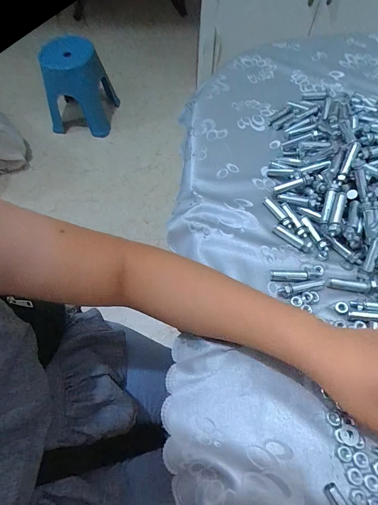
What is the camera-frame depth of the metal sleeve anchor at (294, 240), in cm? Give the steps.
Edges: (273, 228), (310, 250)
Physical size across the view ≈ 5.5 cm
Size in the image = √((310 - 273)² + (250 - 228)²) = 43 px
Focal length ≈ 290 px
Distance from the camera = focal length · physical size / size in the image = 290 · 5.5 / 43 = 37.1 cm
